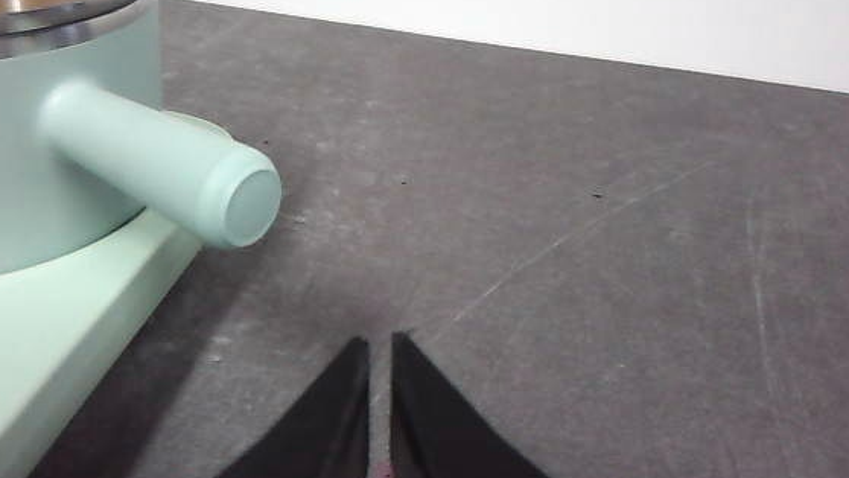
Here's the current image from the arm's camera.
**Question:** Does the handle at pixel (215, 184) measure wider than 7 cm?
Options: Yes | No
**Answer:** No

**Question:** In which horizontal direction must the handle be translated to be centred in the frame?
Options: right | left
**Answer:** right

